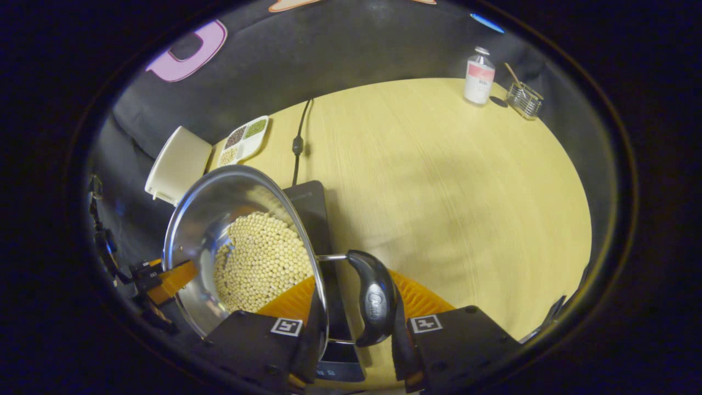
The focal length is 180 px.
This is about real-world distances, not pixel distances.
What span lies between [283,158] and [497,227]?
0.380m

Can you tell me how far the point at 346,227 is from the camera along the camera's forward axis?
0.749 feet

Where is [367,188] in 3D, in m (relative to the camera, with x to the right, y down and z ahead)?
(0.022, -0.021, 0.245)

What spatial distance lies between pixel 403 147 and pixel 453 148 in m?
0.086

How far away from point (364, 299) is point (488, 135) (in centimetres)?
36.7

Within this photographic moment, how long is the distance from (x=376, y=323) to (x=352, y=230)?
14.9 cm

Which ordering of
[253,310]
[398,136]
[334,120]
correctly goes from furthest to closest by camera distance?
1. [334,120]
2. [398,136]
3. [253,310]

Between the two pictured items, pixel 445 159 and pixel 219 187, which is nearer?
pixel 219 187

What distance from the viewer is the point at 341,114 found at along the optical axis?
12.96 inches

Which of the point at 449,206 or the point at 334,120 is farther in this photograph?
the point at 334,120

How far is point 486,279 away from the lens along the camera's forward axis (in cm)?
15.7

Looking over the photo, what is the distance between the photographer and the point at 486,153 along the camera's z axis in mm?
229

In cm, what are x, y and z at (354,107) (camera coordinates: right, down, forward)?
(0.6, -23.5, 33.4)

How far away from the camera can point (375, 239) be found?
21.4 centimetres

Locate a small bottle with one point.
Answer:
(479,75)

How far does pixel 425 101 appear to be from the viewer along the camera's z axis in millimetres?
307

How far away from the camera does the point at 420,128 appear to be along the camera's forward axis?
0.275 metres

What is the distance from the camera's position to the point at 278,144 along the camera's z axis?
0.329 m
